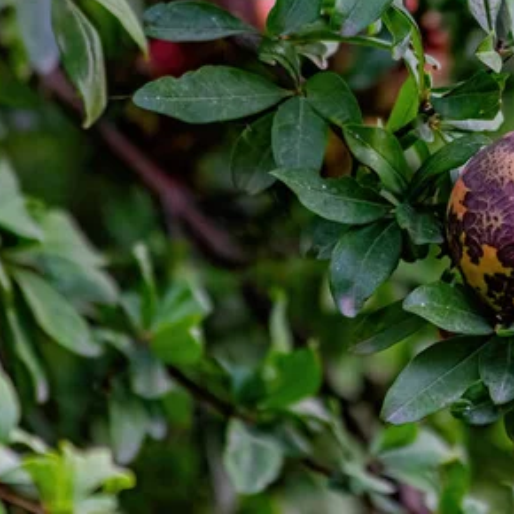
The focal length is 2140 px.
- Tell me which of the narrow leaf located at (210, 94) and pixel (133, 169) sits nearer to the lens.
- the narrow leaf located at (210, 94)
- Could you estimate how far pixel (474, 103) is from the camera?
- roughly 0.790m
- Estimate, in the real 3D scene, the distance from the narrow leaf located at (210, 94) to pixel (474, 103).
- roughly 0.107m
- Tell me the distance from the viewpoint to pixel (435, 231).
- roughly 0.797m
